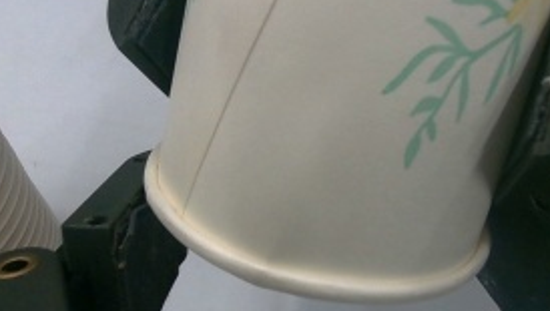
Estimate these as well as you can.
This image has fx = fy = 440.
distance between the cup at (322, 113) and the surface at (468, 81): 2.4 centimetres
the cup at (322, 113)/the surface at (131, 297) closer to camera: the cup at (322, 113)
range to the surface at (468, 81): 6.3 centimetres
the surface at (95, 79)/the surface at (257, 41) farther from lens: the surface at (95, 79)
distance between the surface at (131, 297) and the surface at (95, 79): 21.1 centimetres
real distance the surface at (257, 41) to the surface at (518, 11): 3.7 centimetres
